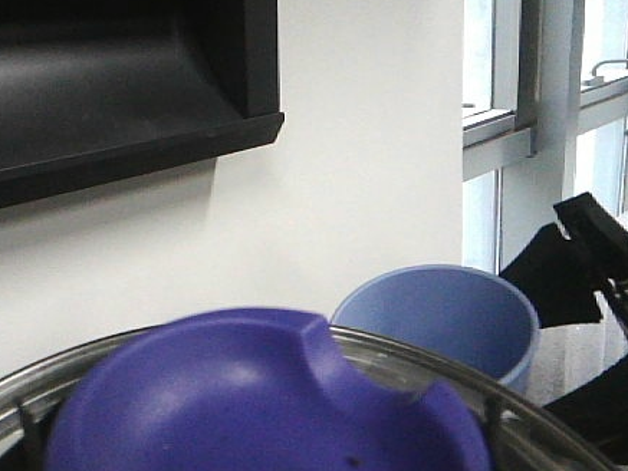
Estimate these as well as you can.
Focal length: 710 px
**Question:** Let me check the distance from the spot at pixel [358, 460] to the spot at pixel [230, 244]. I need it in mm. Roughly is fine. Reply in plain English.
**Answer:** approx 506 mm

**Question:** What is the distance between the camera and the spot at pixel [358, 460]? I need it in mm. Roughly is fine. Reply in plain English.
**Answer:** 107 mm from the camera.

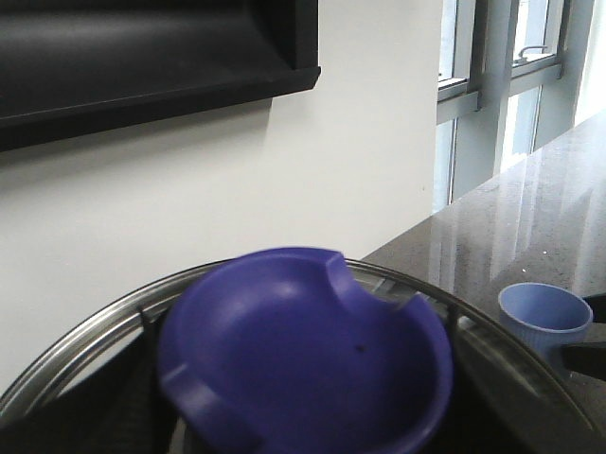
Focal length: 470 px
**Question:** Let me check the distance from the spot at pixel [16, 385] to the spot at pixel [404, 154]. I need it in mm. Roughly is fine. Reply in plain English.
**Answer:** approx 713 mm

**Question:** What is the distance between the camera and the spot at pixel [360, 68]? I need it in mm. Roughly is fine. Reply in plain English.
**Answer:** 647 mm from the camera.

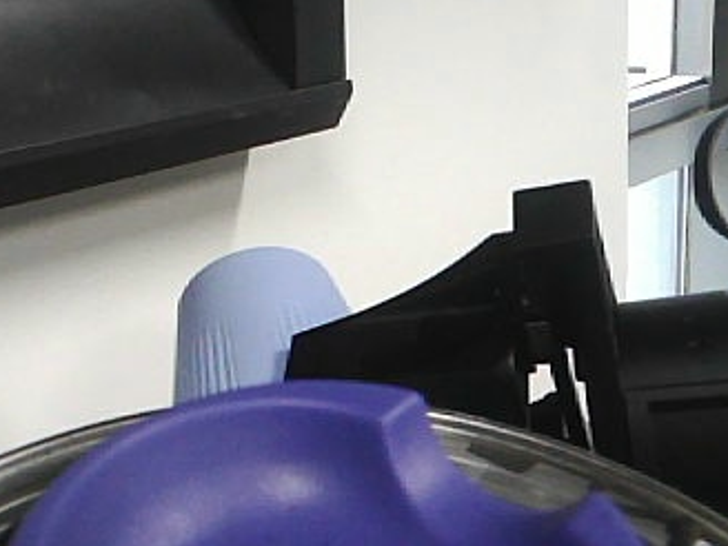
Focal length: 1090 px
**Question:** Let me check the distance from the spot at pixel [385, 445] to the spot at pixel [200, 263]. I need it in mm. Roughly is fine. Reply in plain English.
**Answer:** approx 463 mm

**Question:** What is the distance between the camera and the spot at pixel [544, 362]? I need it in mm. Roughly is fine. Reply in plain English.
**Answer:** 305 mm from the camera.

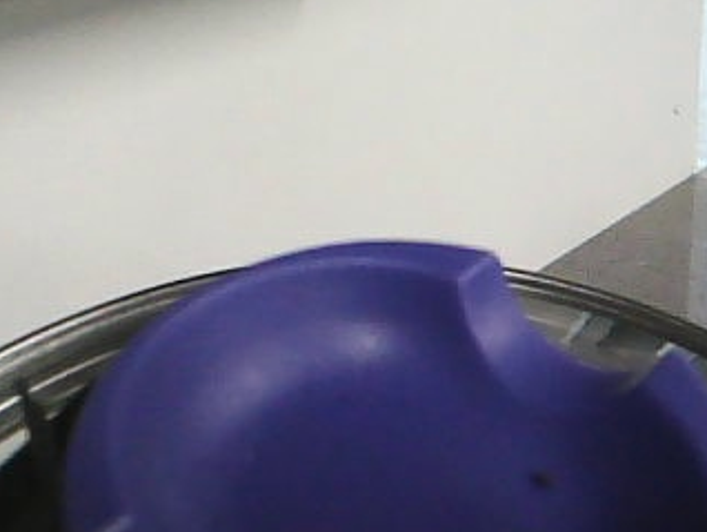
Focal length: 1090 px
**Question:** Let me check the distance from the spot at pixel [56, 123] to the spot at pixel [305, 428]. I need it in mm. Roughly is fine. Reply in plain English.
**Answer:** approx 387 mm

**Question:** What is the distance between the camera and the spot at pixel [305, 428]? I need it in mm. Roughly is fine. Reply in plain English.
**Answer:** 116 mm from the camera.

